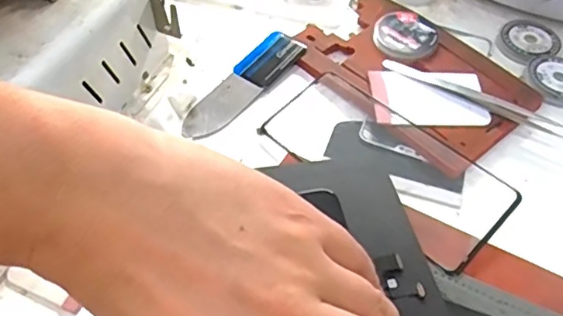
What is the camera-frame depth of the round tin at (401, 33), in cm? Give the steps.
Edges: (372, 36), (438, 36)
Physical span parallel to the image plane ≈ 5.1 cm
Span in the image = 438 - 372 = 66 px
Focal length ≈ 560 px
Depth = focal length · physical span / span in the image = 560 · 5.1 / 66 = 43.3 cm
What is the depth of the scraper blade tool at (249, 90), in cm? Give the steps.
Edges: (186, 138), (292, 38)
Physical span parallel to the image plane ≈ 10.6 cm
Span in the image = √((292 - 186)² + (138 - 38)²) = 146 px
Depth = focal length · physical span / span in the image = 560 · 10.6 / 146 = 40.7 cm
